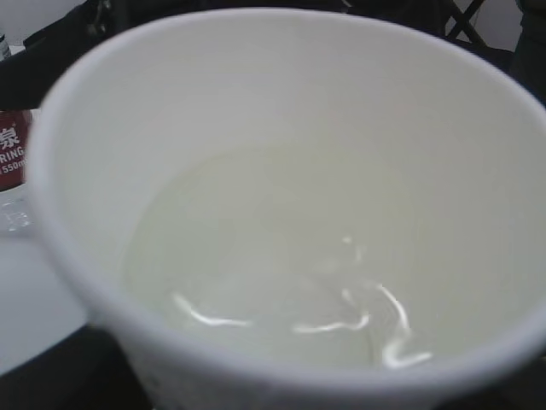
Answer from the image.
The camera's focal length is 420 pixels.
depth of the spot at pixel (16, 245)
~27.4 cm
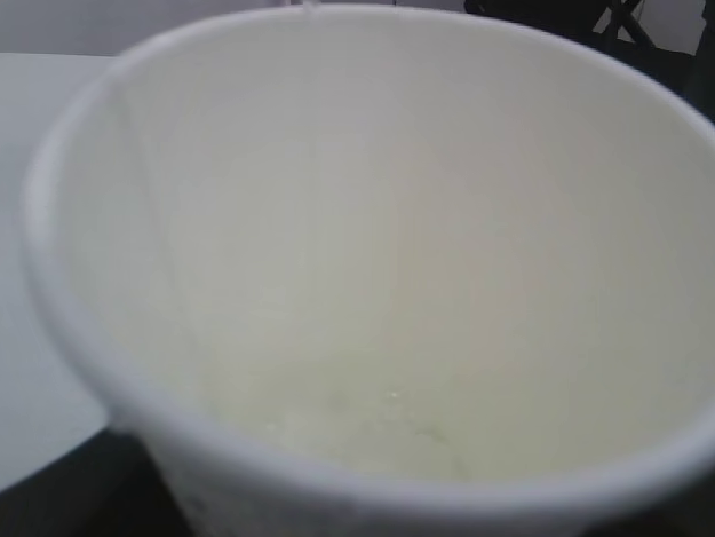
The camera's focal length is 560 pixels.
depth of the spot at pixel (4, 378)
~25.5 cm
